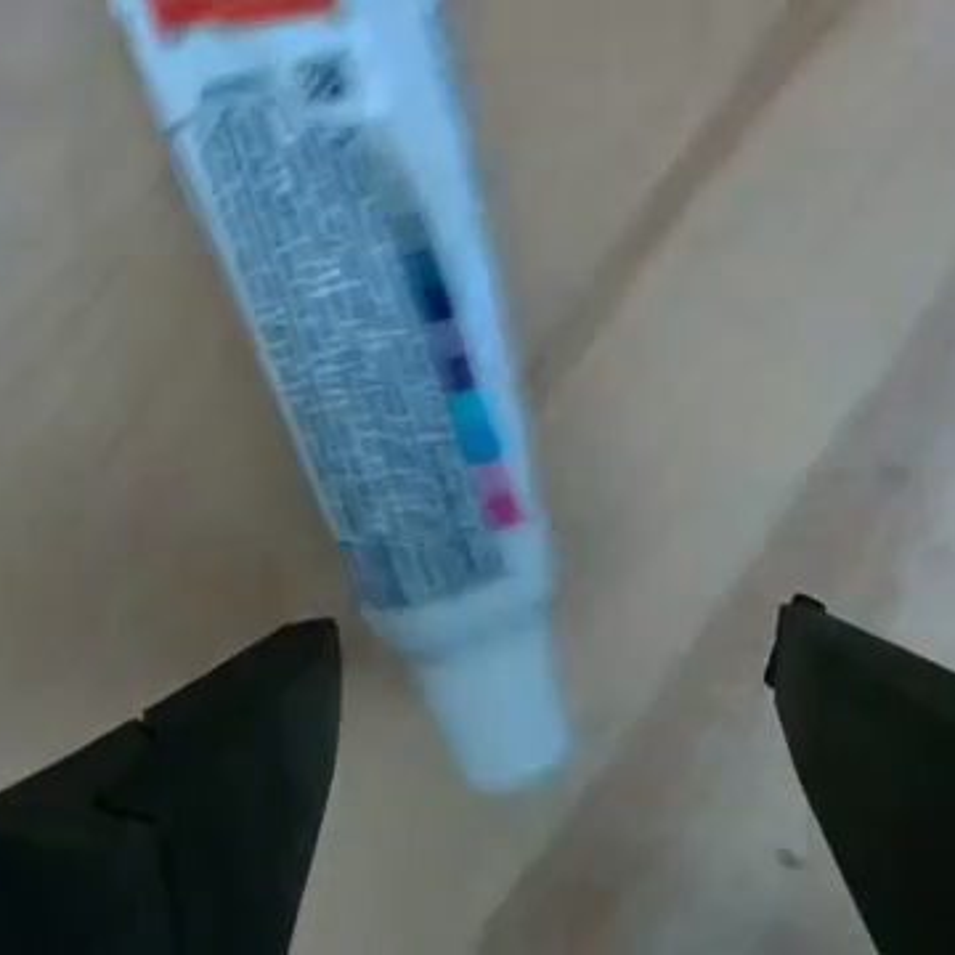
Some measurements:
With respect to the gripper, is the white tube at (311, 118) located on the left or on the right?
Left
